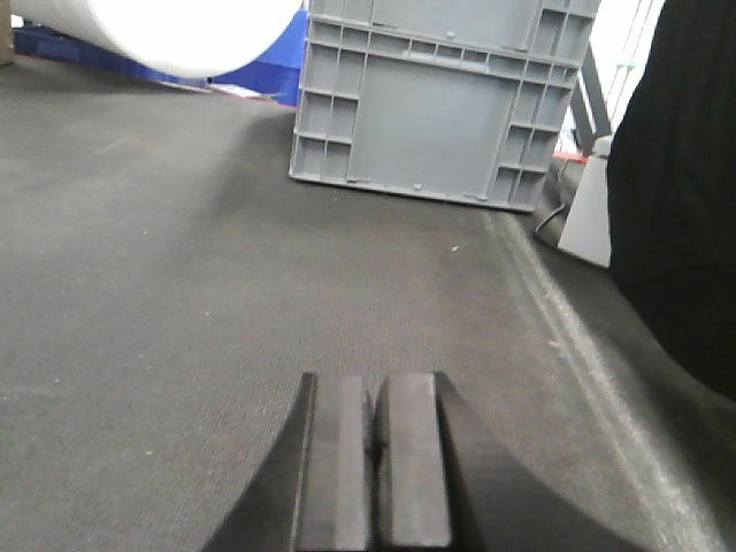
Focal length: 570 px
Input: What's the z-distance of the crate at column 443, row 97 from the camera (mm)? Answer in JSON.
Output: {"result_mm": 867}
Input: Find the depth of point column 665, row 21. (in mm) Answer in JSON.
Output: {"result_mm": 470}
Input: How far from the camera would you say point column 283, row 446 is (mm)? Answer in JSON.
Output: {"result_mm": 89}
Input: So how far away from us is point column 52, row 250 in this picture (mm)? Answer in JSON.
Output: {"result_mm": 557}
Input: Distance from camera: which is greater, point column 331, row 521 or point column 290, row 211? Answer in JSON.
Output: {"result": "point column 290, row 211"}
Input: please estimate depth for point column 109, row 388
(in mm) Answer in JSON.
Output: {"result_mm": 387}
